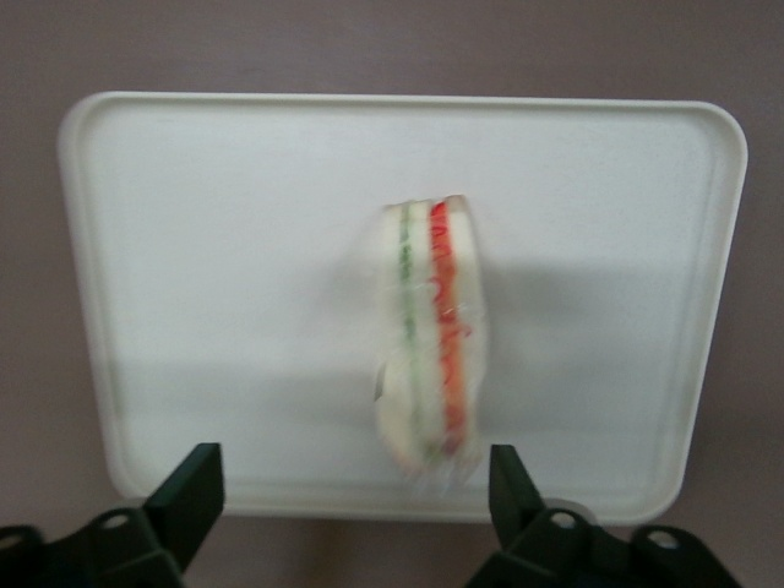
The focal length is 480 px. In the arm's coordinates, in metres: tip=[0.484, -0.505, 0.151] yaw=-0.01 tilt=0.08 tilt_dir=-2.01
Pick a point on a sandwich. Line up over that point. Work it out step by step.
Sandwich: at (429, 331)
Going straight down, the gripper lands at: (379, 346)
Gap right in the picture ≈ 0.028 m
Gap up in the picture ≈ 0.011 m
Picture right, in the arm's axes = (cos(yaw), sin(yaw)) = (cos(-0.01), sin(-0.01)) = (1.000, -0.010)
Picture up, in the arm's axes = (-sin(yaw), cos(yaw)) = (0.010, 1.000)
Move = gap right * picture right + gap up * picture up = 0.028 * (1.000, -0.010) + 0.011 * (0.010, 1.000) = (0.028, 0.011) m
Goal = tip + move = (0.484, -0.505) + (0.028, 0.011) = (0.512, -0.494) m
Length of the move = sqrt(0.028^2 + 0.011^2) = 0.030 m
Lined up before moving (within 0.02 m)? 0.030 >= 0.02, so no
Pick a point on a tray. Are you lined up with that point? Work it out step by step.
Tray: at (184, 246)
Going straight down, the gripper lands at: (379, 346)
Gap right in the picture ≈ -0.119 m
Gap up in the picture ≈ 0.055 m
Picture right, in the arm's axes = (cos(yaw), sin(yaw)) = (cos(-0.01), sin(-0.01)) = (1.000, -0.010)
Picture up, in the arm's axes = (-sin(yaw), cos(yaw)) = (0.010, 1.000)
Move = gap right * picture right + gap up * picture up = -0.119 * (1.000, -0.010) + 0.055 * (0.010, 1.000) = (-0.118, 0.056) m
Goal = tip + move = (0.484, -0.505) + (-0.118, 0.056) = (0.366, -0.449) m
Length of the move = sqrt((-0.118)^2 + 0.056^2) = 0.131 m
Lined up (within 0.02 m)? 0.131 >= 0.02, so no
